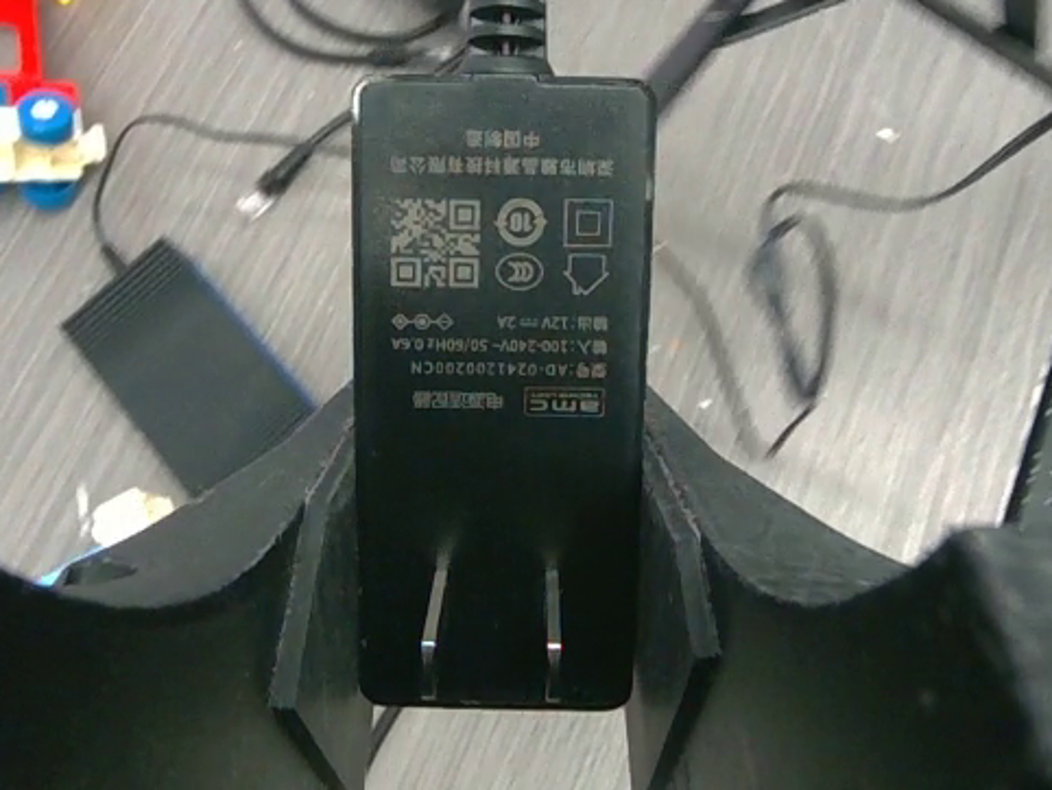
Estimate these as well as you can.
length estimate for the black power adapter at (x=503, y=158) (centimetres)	7.0
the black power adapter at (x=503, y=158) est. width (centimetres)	3.2
